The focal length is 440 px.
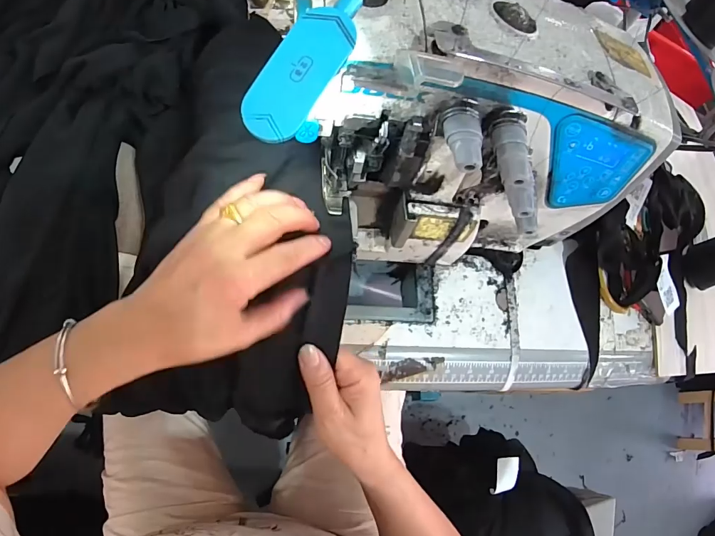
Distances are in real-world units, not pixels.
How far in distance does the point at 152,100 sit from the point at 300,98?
26.9cm

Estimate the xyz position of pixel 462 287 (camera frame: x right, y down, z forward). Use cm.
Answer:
(10.7, 1.8, 43.6)

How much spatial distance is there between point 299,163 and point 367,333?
0.169 meters

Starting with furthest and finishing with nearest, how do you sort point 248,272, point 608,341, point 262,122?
point 608,341 → point 248,272 → point 262,122

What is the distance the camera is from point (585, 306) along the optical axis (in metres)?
0.460

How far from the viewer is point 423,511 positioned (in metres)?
0.338

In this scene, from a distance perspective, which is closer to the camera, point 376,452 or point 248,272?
point 248,272

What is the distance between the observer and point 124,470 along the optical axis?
45.0cm

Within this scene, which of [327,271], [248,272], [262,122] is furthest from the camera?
[327,271]

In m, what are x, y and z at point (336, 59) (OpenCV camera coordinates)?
(-0.006, -0.102, 0.196)

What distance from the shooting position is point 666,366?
18.49 inches

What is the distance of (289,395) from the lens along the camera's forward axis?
0.336 metres

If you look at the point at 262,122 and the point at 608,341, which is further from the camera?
the point at 608,341

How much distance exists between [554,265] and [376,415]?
286 millimetres

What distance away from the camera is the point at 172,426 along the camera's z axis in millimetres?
497

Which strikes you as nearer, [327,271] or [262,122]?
[262,122]

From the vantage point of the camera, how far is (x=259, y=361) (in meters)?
0.320

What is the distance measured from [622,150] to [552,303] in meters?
0.218

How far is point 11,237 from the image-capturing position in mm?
300

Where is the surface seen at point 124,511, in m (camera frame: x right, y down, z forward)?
(-0.286, 0.308, 0.430)

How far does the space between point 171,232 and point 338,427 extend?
0.194 m

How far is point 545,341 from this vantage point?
1.438 feet

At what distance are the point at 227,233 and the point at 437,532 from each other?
12.17 inches
